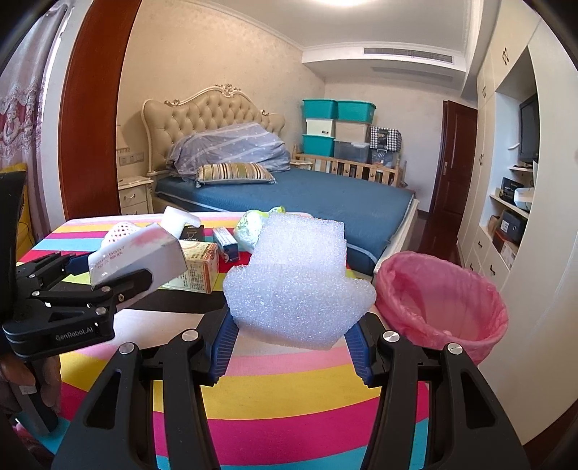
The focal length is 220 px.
Tell me how far into the scene the bed at (325, 203) sits, measured from the camera. In feet, please. -> Approximately 3.9ft.
What's the camera's distance to the striped table at (289, 391), in feet? -> Approximately 0.5ft.
What's the extra depth of the surface at (414, 71) beyond the surface at (238, 166), in feet? -> Approximately 2.8ft.
quick check: the surface at (349, 395) or the surface at (301, 171) closer to cam? -> The surface at (349, 395).
What's the camera depth reading for the surface at (276, 151), in feet? -> Approximately 7.1ft.
